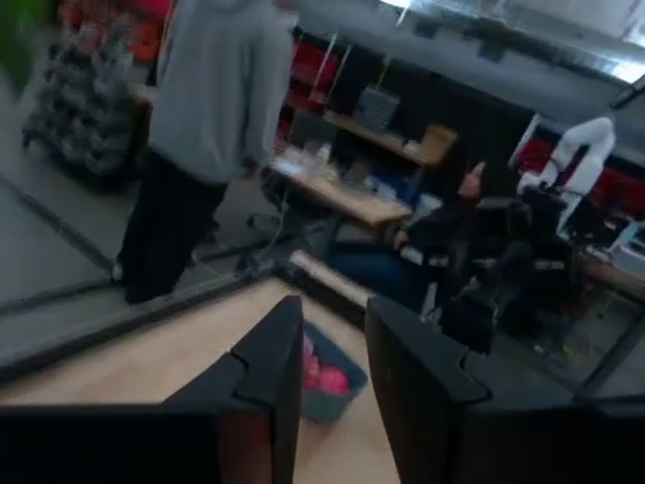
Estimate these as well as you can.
**Question:** Say the depth of the point at (597, 51).
**Answer:** 4.13 meters

**Question:** Quick check: how far is the point at (597, 51) from the point at (268, 231)?
**Answer:** 3.45 meters

**Question:** Quick one: depth of the point at (124, 221)?
**Answer:** 2.59 meters

**Question:** What is the distance between the camera and the point at (155, 215)?
**Answer:** 1.81 meters

**Question:** Camera distance of the point at (513, 116)?
**Answer:** 4.31 meters

